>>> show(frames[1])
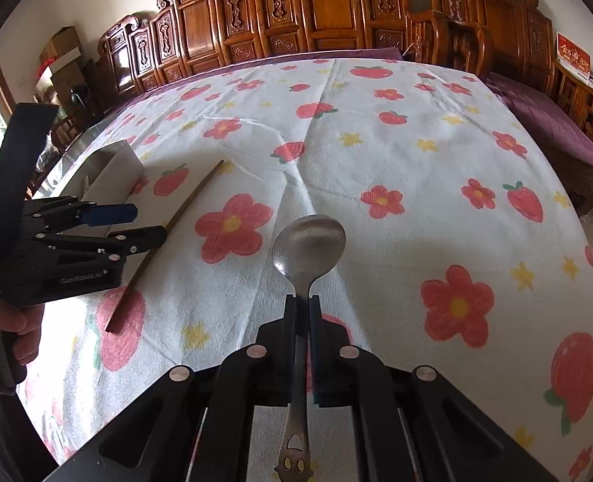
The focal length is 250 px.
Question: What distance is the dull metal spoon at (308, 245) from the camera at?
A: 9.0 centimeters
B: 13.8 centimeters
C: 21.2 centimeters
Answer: B

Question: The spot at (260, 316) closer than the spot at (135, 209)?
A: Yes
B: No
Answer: A

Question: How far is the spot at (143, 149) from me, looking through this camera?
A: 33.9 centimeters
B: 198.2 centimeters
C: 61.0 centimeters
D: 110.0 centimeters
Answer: A

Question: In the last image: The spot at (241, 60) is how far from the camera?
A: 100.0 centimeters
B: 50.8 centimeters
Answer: A

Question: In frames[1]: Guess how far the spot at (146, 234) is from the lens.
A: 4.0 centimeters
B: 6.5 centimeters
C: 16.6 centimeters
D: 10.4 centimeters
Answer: C

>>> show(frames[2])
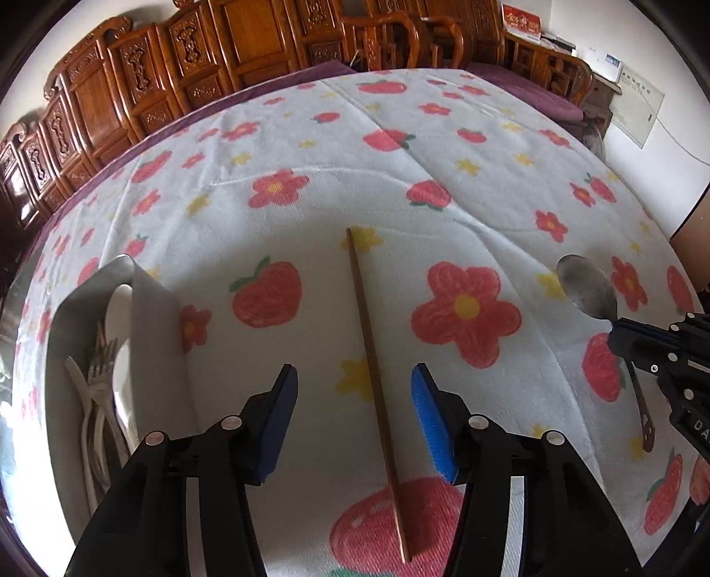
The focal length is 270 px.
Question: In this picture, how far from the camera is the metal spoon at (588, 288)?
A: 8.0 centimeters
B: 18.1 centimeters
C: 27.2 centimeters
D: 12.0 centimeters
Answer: D

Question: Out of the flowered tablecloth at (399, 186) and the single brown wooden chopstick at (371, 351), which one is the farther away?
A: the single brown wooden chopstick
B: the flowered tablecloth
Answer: B

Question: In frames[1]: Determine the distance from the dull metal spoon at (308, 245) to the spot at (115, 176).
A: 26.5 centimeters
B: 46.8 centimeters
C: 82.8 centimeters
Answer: A

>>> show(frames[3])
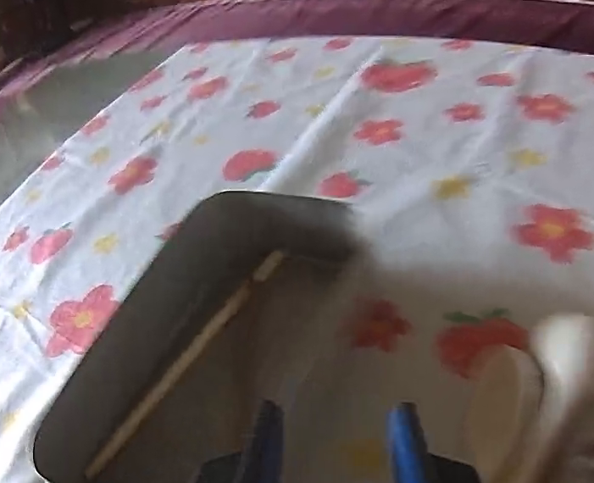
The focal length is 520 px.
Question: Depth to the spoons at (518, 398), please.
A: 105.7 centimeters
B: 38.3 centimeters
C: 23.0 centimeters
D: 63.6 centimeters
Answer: C

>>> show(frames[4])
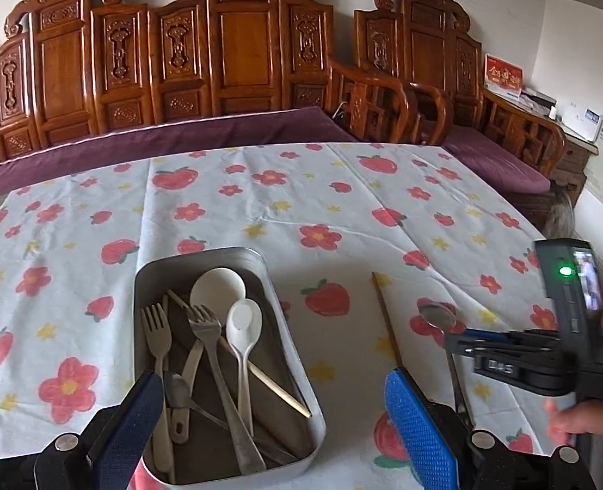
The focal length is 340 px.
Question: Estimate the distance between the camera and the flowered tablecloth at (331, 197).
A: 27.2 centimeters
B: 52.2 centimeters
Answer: B

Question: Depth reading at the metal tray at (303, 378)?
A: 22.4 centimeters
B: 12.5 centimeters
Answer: A

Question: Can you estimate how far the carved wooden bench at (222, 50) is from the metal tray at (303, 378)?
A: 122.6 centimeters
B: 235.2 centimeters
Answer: A

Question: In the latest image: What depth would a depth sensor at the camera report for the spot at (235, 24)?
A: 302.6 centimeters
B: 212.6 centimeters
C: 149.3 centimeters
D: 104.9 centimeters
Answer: D

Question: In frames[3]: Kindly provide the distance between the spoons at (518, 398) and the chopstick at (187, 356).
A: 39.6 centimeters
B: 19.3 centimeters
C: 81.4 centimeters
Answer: B

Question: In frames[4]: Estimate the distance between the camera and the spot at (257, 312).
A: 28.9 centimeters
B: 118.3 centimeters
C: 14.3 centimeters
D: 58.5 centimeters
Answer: A

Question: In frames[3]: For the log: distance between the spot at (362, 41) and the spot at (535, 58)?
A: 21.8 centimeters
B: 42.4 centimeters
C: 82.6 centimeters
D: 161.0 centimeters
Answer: A

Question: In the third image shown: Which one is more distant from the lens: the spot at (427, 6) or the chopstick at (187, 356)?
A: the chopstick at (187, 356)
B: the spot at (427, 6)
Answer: B

